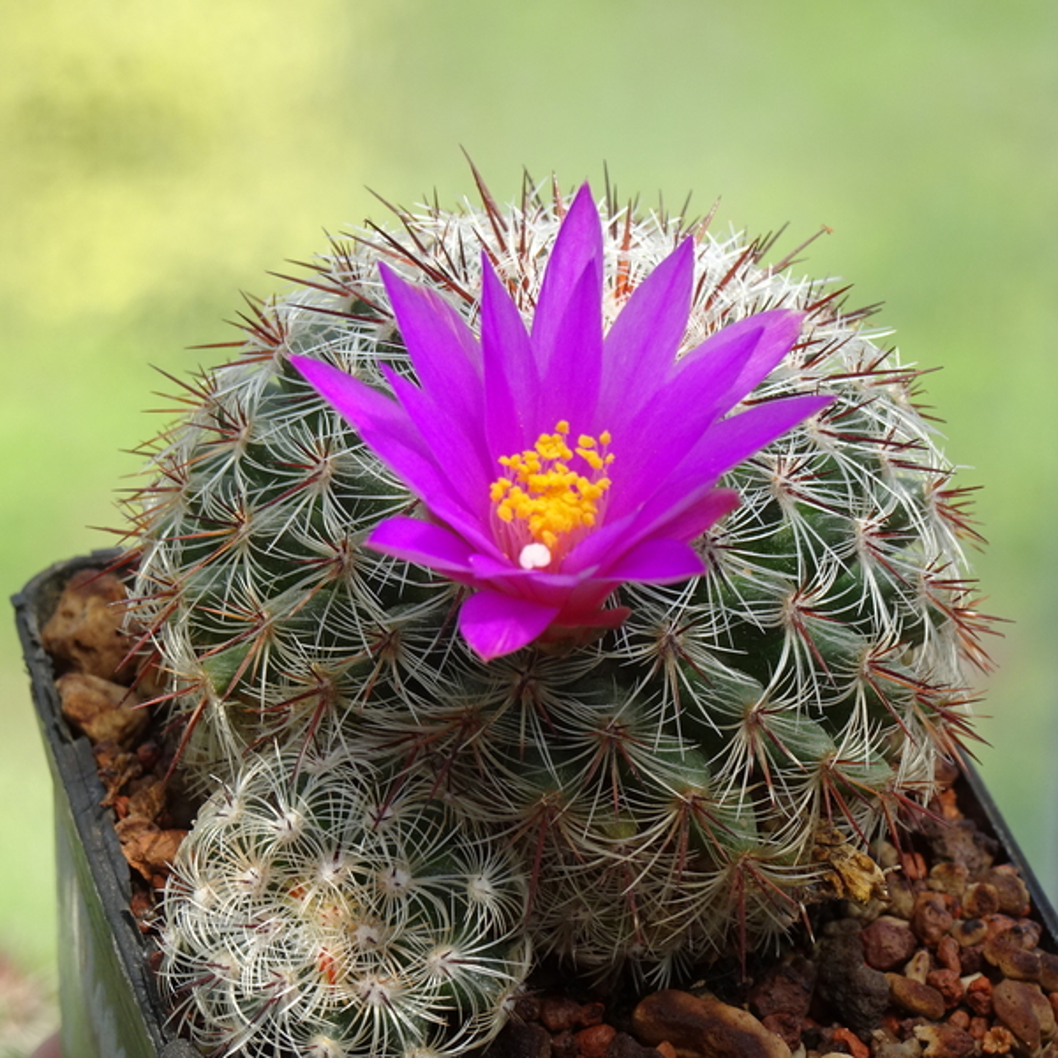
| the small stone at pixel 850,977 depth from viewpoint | 16.6 centimetres |
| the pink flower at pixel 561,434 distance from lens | 14.0 centimetres |
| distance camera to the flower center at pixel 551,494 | 13.6 centimetres |
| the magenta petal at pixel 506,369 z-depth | 13.9 centimetres |
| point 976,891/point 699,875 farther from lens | Point 976,891 |
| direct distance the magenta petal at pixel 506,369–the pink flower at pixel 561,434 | 0.6 centimetres |
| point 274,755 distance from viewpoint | 15.7 centimetres |
